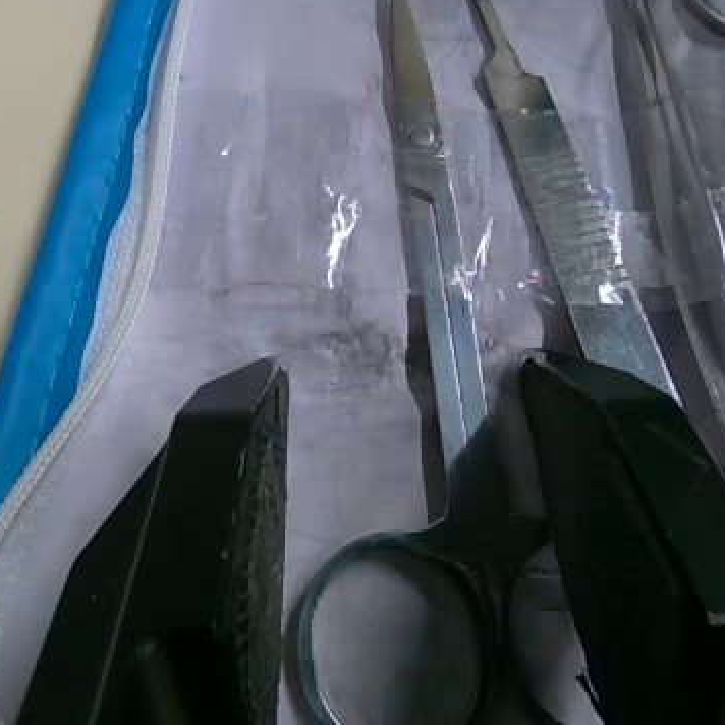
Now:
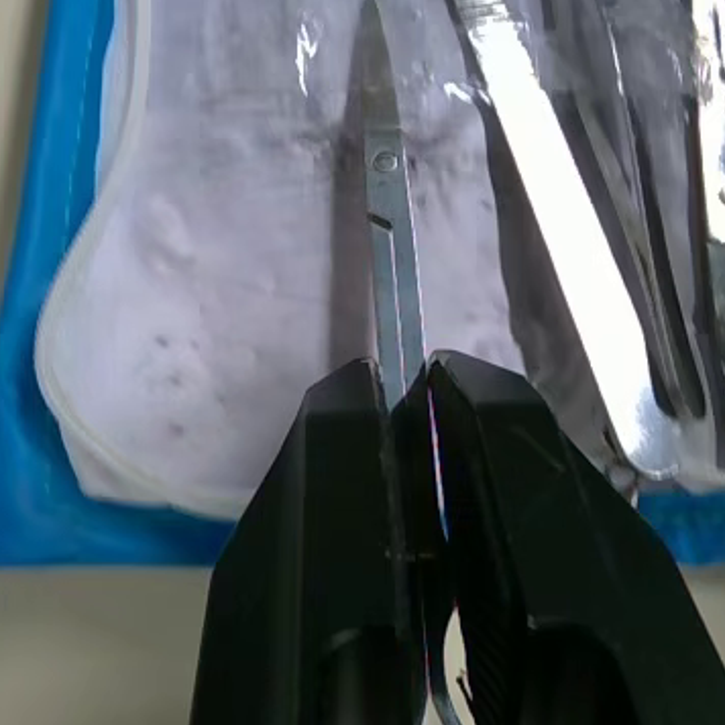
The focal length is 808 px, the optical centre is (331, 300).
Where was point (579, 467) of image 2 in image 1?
on the gripper
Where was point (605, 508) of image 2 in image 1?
on the gripper
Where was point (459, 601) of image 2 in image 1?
on the gripper
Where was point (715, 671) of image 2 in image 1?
on the gripper
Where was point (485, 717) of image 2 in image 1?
on the gripper
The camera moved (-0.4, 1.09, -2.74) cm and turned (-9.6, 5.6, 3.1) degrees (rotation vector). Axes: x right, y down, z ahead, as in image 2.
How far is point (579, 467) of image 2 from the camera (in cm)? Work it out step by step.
Same point in image 1: it moves with the camera, so can't triangulate
Depth ≈ 7.1 cm
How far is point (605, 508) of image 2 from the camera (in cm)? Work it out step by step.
Same point in image 1: it moves with the camera, so can't triangulate
Depth ≈ 6.7 cm
